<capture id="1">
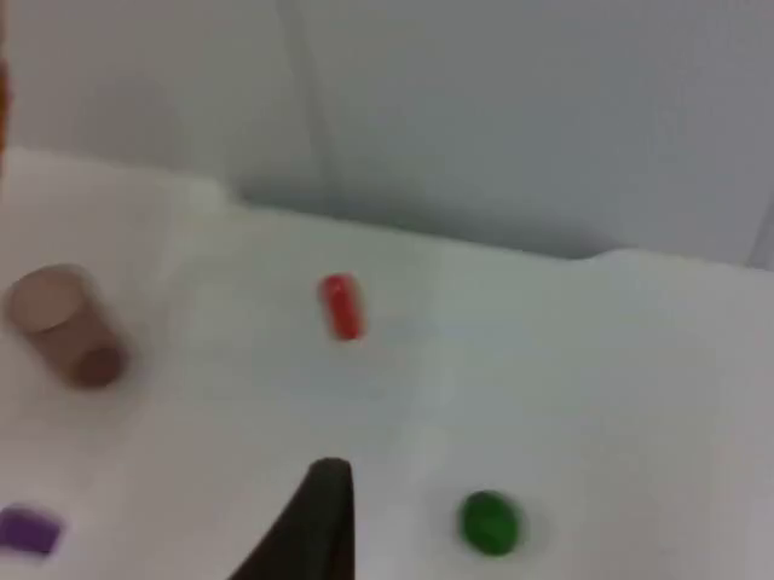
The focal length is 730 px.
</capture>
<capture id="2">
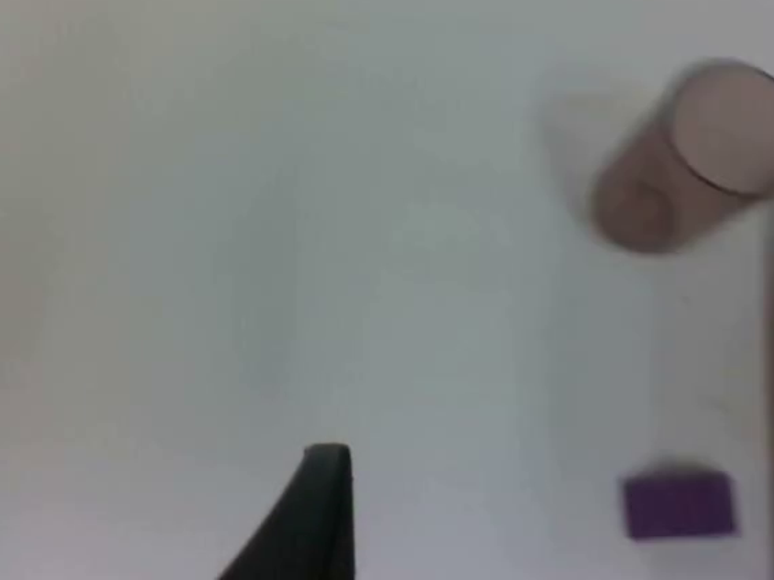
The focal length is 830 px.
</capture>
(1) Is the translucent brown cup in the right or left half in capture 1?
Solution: Left
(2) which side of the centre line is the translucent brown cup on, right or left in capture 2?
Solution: Right
